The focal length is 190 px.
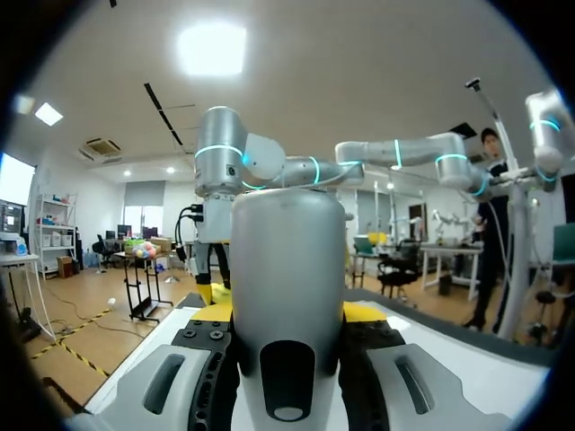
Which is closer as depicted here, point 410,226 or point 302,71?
point 302,71

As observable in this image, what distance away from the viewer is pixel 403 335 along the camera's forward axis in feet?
0.98

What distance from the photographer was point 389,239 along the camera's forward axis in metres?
4.99

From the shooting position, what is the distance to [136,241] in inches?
62.20

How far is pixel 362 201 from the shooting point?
552.4 cm

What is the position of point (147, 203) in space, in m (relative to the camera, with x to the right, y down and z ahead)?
(-3.861, -0.501, 4.016)

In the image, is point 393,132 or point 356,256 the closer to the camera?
point 356,256

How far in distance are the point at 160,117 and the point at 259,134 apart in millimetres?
1668

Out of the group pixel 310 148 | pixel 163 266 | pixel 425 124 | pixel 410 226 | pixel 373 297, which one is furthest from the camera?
pixel 410 226

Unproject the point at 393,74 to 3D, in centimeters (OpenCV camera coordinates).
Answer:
(109.2, -159.3, 137.4)

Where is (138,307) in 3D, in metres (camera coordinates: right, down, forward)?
(-1.719, 0.960, 1.453)

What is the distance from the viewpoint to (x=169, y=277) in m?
3.30

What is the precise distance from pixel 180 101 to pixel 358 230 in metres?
5.42

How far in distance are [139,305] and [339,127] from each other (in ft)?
11.98

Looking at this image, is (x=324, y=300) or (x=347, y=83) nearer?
(x=324, y=300)

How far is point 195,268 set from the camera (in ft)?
1.03

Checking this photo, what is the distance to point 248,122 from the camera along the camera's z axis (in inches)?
100.36

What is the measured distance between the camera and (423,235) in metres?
4.67

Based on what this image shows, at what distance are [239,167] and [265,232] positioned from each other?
307 millimetres

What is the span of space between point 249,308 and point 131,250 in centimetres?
211.1

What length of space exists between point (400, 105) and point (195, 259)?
2.77m

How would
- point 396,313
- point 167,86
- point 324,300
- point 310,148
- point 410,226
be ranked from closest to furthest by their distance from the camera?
1. point 324,300
2. point 396,313
3. point 167,86
4. point 310,148
5. point 410,226

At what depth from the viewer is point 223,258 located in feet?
1.20
